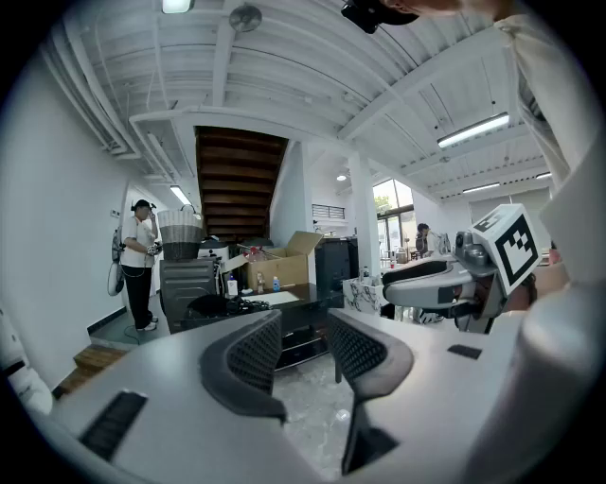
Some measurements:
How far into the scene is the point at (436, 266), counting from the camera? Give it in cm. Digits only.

16

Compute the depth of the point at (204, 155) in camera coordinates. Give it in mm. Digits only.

1550

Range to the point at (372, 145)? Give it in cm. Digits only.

207

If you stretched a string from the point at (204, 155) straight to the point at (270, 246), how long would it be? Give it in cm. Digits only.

165

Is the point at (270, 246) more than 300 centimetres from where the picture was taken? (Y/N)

N

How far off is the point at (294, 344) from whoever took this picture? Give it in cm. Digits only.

108

